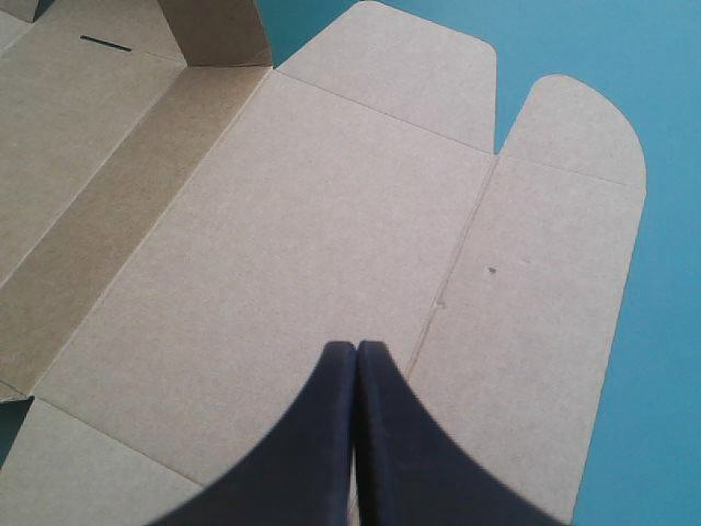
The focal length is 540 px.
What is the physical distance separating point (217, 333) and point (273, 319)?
31mm

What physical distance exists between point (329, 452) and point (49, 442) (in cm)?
25.2

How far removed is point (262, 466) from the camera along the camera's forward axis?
7.2 cm

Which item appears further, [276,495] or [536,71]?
[536,71]

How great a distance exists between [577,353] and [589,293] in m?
0.04

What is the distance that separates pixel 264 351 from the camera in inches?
11.38

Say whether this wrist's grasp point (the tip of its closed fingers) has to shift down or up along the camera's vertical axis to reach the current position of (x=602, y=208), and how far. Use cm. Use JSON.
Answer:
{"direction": "up", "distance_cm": 5.0}

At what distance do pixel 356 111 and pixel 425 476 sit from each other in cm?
32.8

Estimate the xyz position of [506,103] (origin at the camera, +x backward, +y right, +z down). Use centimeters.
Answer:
(-38.2, 11.0, -9.4)

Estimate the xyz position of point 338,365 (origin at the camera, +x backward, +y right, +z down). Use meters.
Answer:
(-0.104, -0.002, 0.025)

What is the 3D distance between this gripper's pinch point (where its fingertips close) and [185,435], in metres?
0.18

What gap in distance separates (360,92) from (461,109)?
2.82 inches

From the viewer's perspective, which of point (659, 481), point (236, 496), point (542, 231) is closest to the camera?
point (236, 496)

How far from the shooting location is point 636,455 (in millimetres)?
267

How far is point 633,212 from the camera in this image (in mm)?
334

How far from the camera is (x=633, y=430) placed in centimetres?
27.3

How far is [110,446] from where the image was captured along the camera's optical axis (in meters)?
0.27

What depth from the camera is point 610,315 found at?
302mm

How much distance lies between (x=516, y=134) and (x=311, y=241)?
0.16 m

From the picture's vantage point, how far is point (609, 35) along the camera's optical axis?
0.41m

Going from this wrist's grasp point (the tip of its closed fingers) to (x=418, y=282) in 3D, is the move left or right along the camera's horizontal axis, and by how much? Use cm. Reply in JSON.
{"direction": "right", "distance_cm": 3.8}

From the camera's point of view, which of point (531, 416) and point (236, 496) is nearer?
point (236, 496)

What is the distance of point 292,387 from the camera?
0.919 feet

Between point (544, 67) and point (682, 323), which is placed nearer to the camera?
point (682, 323)

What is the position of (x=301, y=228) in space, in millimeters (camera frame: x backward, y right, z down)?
(-326, -29, -5)

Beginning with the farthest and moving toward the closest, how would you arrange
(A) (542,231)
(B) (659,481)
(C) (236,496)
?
(A) (542,231), (B) (659,481), (C) (236,496)

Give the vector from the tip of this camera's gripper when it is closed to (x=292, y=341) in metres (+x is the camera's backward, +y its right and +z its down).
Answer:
(-0.170, -0.032, 0.024)
